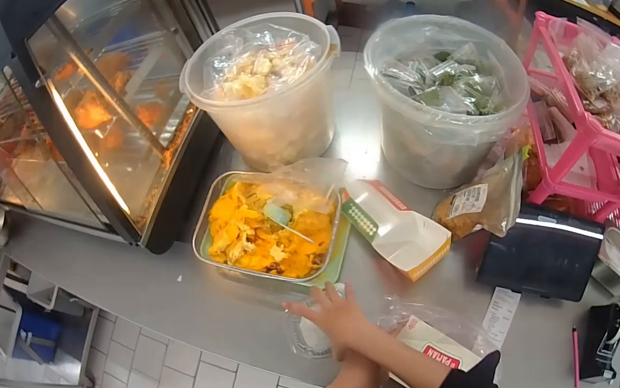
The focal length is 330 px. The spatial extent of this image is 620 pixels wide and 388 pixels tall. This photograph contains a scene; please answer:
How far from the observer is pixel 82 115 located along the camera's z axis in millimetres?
475

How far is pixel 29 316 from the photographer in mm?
1103

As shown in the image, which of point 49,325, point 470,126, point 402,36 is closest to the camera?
point 470,126

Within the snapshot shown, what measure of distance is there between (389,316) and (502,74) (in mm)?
465

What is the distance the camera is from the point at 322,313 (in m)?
0.499

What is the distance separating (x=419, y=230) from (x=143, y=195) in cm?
55.7

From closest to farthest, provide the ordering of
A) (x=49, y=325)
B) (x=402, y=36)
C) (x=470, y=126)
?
(x=470, y=126)
(x=402, y=36)
(x=49, y=325)

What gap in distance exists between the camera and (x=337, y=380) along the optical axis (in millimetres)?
413

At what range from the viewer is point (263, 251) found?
60.9 centimetres

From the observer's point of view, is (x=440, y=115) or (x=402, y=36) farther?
(x=402, y=36)

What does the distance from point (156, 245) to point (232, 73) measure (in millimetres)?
380

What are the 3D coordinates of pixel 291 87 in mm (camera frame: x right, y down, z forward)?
(-29, -177, 524)

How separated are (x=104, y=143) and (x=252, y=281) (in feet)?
1.514

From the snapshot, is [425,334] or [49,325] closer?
[425,334]

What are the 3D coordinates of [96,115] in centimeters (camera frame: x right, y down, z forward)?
(-37.3, -15.2, 47.6)

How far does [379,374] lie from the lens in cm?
41.1

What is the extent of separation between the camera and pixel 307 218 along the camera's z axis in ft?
2.078

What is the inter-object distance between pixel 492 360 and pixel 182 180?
69.0cm

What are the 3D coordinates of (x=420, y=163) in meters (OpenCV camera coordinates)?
(0.206, -0.061, 0.589)

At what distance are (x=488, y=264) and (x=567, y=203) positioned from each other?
0.811 feet

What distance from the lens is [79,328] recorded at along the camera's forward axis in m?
1.237

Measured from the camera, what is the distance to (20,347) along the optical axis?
37.94 inches
